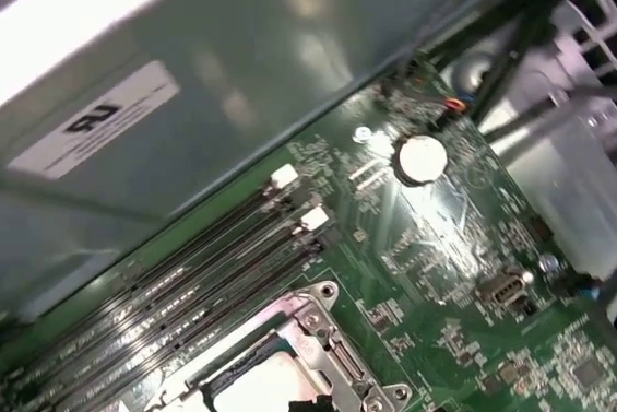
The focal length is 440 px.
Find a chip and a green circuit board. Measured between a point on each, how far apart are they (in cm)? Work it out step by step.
Chip: pixel (589, 373), depth ≈ 19.4 cm
Green circuit board: pixel (541, 369), depth ≈ 19.3 cm
Difference in the image plane ≈ 2.2 cm
Depth difference = 19.4 - 19.3 = 0.1 cm
Distance = sqrt(difference in the image plane^2 + depth difference^2) = sqrt(2.2^2 + 0.1^2) = 2.2 cm
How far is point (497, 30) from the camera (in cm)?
20.6
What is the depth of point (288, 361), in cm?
18.1
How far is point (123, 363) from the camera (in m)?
0.18
